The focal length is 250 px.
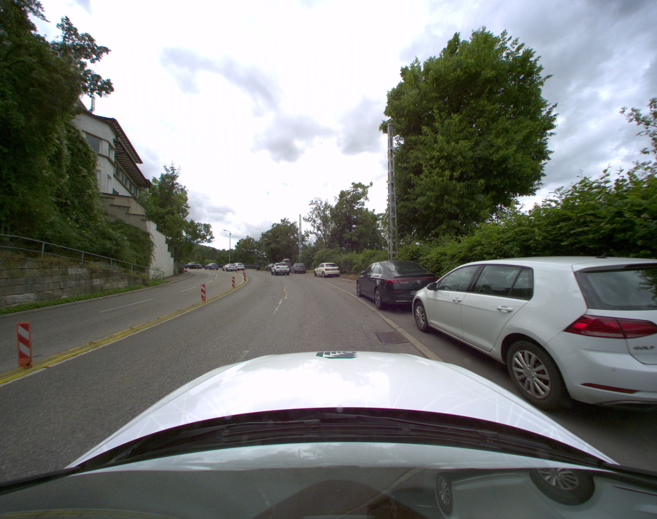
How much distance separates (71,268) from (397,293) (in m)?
15.0

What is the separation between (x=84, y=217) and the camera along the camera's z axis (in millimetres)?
15118

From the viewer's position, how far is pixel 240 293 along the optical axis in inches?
494

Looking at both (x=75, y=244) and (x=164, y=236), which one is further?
(x=164, y=236)

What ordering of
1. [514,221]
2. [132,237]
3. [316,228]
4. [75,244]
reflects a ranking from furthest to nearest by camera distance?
[316,228] > [132,237] > [75,244] > [514,221]

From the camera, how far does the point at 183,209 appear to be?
3741 cm

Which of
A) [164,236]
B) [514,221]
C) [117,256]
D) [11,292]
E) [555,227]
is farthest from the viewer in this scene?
[164,236]

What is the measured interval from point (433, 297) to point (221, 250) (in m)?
80.2

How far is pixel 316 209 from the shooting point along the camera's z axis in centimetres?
4707

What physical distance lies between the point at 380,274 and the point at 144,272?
70.0ft

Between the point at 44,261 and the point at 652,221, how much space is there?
17561mm

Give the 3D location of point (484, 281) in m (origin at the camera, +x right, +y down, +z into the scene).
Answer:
(2.09, 0.32, 3.40)

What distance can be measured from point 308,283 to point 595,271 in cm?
1619

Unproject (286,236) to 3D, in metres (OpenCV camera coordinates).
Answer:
(-8.29, -3.83, 43.25)

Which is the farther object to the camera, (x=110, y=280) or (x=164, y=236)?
(x=164, y=236)

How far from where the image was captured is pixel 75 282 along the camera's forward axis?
38.6 ft

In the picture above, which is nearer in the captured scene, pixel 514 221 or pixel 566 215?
pixel 566 215

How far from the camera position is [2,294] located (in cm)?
877

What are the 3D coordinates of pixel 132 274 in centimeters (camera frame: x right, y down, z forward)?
(-1328, 107, 1631)

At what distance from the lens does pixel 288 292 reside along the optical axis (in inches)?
494

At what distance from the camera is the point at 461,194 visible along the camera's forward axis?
1197 centimetres

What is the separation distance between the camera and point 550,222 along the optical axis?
14.4 feet

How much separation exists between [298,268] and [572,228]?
31.2 m
